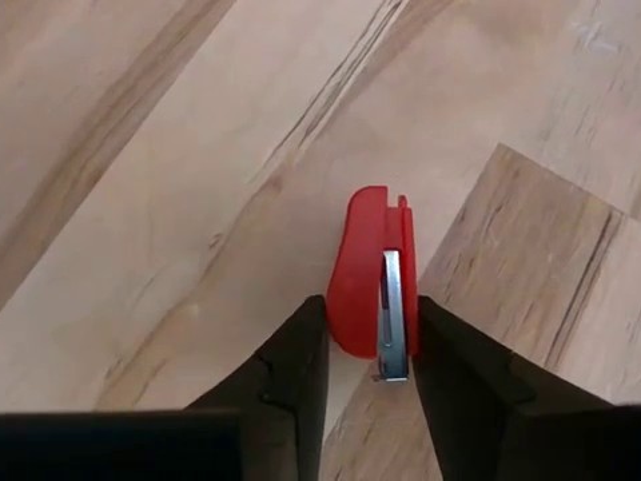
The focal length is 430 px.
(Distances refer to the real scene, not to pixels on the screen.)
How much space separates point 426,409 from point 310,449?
0.102 ft

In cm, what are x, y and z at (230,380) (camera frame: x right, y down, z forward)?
(-1.4, 2.1, 6.6)

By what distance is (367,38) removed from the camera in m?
0.125

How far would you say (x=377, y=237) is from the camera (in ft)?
0.286

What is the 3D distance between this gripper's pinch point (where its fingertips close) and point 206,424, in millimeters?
76

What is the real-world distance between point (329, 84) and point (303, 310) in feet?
0.212

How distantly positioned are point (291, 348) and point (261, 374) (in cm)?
1.1

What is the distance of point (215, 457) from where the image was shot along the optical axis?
0.123 ft

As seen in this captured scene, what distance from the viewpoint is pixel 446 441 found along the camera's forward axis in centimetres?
8.1

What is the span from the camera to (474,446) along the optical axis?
0.225 ft

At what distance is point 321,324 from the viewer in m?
0.090

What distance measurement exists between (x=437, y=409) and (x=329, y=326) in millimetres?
27

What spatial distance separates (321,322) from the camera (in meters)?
0.091

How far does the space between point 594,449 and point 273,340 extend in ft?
0.176

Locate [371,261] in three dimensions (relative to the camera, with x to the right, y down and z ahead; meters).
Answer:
(0.010, 0.004, 0.088)

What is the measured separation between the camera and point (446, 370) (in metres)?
0.079

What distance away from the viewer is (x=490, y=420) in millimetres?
63

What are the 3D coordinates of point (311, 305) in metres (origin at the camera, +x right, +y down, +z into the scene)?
(-0.002, 0.015, 0.103)
